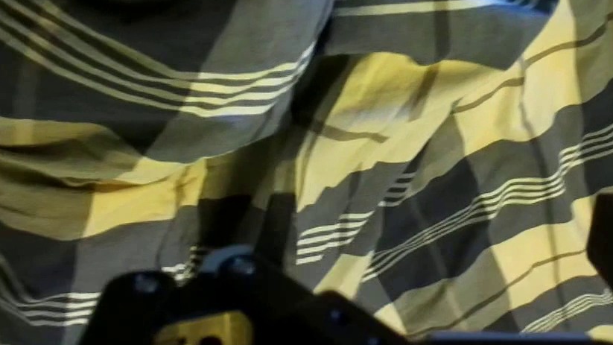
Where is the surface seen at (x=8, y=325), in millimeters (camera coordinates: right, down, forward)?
(-244, 126, 470)

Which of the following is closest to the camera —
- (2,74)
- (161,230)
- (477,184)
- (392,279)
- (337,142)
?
(2,74)

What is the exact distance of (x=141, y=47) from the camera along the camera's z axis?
0.279 metres

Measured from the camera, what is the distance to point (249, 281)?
0.112 meters

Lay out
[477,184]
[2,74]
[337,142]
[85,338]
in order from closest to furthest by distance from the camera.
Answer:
[85,338], [2,74], [337,142], [477,184]

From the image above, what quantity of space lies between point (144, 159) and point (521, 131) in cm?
40.3

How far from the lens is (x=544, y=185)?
625mm

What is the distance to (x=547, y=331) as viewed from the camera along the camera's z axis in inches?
32.31

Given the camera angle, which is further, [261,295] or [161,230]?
[161,230]

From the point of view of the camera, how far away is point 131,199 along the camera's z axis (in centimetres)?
42.7

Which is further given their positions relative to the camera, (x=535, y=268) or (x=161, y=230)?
(x=535, y=268)

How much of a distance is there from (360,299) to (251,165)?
0.268 metres

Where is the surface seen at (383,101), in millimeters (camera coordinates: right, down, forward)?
(56, -51, 390)

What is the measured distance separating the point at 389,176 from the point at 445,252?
0.810 ft

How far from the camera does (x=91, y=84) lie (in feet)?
0.999

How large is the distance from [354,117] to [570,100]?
1.031 ft

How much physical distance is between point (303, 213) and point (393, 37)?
0.159 metres

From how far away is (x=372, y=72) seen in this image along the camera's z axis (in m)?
0.382

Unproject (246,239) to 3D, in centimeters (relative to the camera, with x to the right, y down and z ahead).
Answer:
(-5.2, 5.9, 48.5)

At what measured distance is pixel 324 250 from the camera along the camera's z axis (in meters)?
0.473

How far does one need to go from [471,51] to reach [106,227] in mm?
299

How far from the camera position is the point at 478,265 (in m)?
0.690

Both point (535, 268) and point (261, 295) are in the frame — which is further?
point (535, 268)
